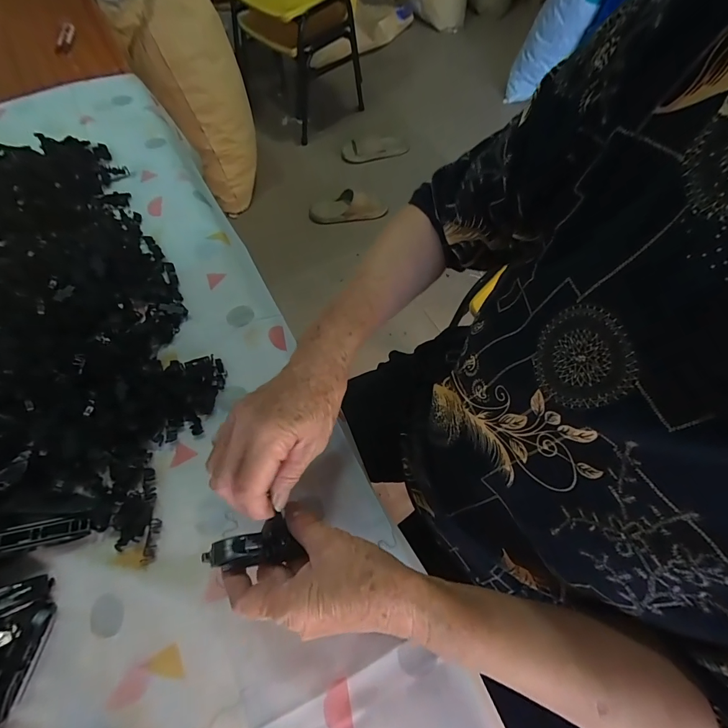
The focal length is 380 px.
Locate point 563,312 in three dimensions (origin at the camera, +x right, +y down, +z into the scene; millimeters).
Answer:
(126, -32, 239)

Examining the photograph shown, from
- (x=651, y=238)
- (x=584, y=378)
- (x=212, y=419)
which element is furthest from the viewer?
(x=212, y=419)

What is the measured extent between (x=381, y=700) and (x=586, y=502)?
22.0cm

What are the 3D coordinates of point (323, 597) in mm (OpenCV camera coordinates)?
(-26, 153, 249)

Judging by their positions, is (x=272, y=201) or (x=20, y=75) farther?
(x=272, y=201)

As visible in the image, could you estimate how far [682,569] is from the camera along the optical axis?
20.0cm

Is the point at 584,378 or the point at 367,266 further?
the point at 367,266

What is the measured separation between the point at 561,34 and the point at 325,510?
1762mm

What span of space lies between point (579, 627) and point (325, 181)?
4.818ft

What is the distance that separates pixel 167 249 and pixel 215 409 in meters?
0.238

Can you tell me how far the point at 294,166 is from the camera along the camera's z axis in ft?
4.502

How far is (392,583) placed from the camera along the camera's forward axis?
24.8 centimetres

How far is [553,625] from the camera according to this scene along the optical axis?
0.261 meters

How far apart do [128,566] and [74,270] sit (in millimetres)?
329

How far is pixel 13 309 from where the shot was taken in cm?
39.4

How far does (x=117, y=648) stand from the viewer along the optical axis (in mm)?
304

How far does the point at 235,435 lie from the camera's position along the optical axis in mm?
267

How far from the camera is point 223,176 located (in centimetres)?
122.0

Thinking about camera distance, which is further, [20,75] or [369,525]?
[20,75]

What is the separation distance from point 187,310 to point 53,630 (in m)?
0.321

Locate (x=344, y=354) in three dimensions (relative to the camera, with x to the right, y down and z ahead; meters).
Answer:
(-0.016, -0.008, 0.304)

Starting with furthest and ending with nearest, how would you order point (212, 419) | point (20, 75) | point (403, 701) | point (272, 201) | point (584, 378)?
point (272, 201) → point (20, 75) → point (212, 419) → point (403, 701) → point (584, 378)

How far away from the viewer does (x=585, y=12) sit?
48.78 inches
